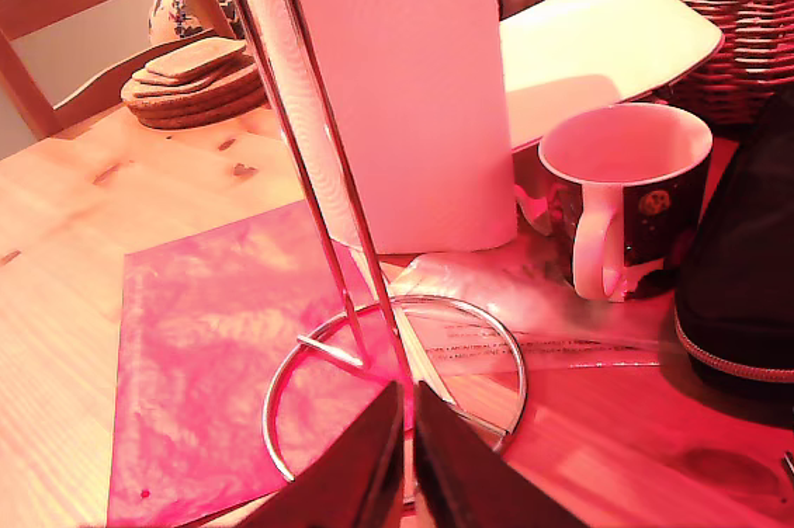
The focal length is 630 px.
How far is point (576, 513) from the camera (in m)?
0.26
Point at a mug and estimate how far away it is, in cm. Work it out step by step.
Position in the image: (627, 165)
Endpoints: (618, 104), (649, 296)
Size in the image = √((649 − 618)² + (296 − 104)²) = 194 px
Physical size ≈ 10.6 cm
Distance from the camera = focal length × physical size ÷ size in the image = 630 × 10.6 ÷ 194 = 34.4 cm
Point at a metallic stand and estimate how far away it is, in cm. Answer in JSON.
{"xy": [357, 363], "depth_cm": 35.0}
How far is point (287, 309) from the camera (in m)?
0.40
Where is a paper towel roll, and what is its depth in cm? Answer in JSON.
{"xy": [398, 0], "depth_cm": 30.9}
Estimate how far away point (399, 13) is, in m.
0.31
